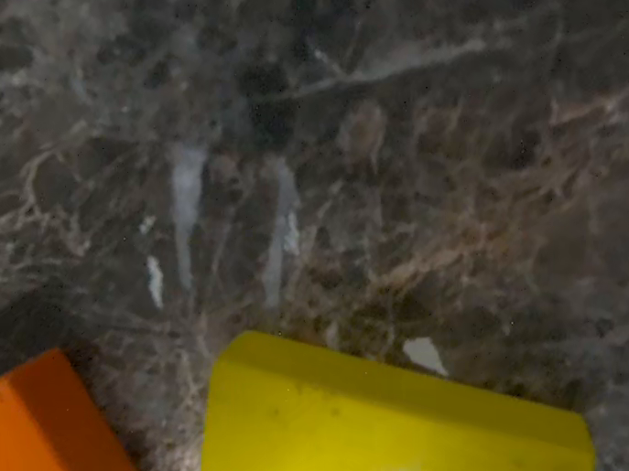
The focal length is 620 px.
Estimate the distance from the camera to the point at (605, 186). Depth: 9.0 cm.
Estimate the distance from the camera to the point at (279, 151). Depth: 10.4 cm.
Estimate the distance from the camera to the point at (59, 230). Depth: 11.9 cm.
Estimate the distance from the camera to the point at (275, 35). Depth: 10.1 cm.
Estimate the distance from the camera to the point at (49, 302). Depth: 12.2 cm.
